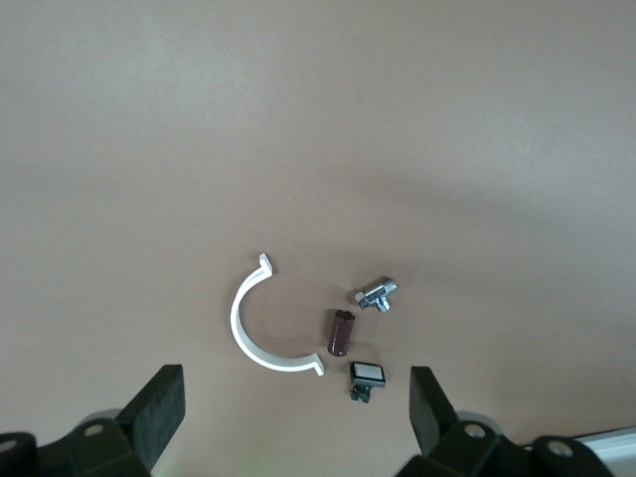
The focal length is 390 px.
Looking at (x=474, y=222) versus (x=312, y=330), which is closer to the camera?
(x=474, y=222)

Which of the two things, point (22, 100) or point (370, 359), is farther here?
point (370, 359)

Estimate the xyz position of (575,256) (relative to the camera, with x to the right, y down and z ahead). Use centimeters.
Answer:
(37.0, 2.1, 55.4)

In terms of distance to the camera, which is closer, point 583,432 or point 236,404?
point 236,404

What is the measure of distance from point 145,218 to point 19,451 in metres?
0.457

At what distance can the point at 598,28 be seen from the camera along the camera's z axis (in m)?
0.469

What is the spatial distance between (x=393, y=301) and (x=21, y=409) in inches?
23.33

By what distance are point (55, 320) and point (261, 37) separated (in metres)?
0.484

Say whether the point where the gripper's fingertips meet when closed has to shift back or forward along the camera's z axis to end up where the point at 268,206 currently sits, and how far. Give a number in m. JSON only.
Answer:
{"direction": "forward", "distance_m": 0.351}

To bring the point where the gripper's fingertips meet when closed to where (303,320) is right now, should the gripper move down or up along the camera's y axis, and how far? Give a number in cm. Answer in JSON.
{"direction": "down", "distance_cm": 5.2}

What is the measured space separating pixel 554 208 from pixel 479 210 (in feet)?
0.348

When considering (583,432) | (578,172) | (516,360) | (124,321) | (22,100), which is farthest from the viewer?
(583,432)

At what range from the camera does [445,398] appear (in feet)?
0.411

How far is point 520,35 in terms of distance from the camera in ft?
1.535

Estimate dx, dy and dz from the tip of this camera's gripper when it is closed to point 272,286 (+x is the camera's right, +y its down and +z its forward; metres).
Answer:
(-0.058, 0.000, 0.384)

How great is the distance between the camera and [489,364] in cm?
60.0

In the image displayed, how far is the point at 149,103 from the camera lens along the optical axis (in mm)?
473

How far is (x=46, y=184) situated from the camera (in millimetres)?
495

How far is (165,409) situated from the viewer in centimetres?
13.4

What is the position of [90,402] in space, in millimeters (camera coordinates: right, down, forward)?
(-357, 248, 591)

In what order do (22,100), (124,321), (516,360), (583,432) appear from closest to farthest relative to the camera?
(22,100)
(124,321)
(516,360)
(583,432)

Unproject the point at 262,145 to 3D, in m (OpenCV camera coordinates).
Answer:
(-0.075, -0.124, 0.493)

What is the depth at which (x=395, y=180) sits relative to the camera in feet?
1.682

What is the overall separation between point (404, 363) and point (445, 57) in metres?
0.433

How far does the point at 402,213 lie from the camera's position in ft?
1.725

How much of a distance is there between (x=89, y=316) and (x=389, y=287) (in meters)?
0.430

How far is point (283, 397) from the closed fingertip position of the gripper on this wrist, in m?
0.476
